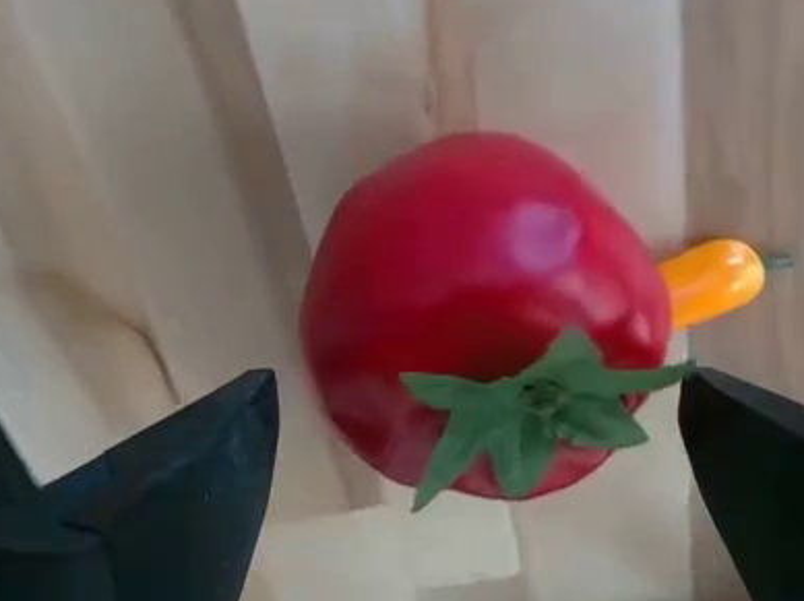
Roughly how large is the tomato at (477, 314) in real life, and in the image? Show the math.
Physical size ~ 6.5 cm
Edges: (387, 164), (577, 481)
Size in the image = sqrt((577 - 387)**2 + (481 - 164)**2) = 370 px
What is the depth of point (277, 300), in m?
0.162
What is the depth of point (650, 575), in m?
0.211
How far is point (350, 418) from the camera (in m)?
0.113
